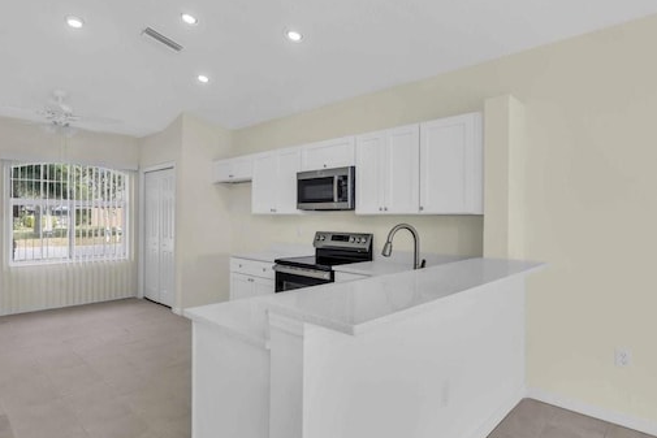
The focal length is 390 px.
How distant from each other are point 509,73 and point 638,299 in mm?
1846

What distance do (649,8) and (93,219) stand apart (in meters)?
6.83

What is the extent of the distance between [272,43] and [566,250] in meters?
2.90

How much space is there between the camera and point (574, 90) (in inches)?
107

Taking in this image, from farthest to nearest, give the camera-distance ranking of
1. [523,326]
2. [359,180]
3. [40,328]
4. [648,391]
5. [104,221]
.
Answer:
[104,221] → [40,328] → [359,180] → [523,326] → [648,391]

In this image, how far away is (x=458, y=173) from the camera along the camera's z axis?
3040 mm

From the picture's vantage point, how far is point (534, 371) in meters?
2.94

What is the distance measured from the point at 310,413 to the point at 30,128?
240 inches

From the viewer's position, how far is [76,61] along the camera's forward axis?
155 inches

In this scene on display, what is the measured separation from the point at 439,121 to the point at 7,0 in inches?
140

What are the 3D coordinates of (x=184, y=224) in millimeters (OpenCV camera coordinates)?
(-1937, 64, 5271)

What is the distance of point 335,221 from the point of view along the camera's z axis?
4.40 m

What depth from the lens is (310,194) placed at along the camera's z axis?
408 centimetres

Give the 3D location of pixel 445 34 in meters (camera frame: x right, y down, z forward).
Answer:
(0.89, -1.41, 2.92)

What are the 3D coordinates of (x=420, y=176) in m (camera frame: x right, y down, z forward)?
(0.77, -0.36, 3.23)

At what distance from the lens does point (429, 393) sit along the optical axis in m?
1.93

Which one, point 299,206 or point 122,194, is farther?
point 122,194

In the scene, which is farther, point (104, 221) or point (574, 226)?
point (104, 221)

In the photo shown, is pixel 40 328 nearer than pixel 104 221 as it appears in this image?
Yes

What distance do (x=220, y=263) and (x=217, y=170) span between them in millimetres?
1322

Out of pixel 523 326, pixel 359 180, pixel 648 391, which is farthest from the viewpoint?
pixel 359 180

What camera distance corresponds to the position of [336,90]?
405 centimetres

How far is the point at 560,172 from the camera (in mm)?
2797
